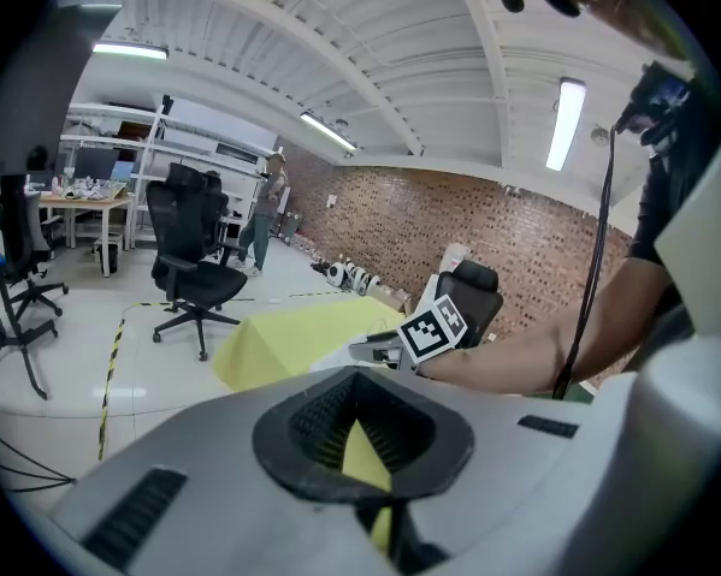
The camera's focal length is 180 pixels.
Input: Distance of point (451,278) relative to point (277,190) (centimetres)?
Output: Roughly 201.0 centimetres.
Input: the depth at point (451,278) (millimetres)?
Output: Roughly 1296 millimetres.
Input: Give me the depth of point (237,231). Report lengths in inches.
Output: Roughly 115.6 inches.
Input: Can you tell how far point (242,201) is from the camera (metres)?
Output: Roughly 3.232 metres.
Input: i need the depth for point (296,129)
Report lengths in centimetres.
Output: Roughly 265.9 centimetres.
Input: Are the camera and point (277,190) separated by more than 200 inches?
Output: No.
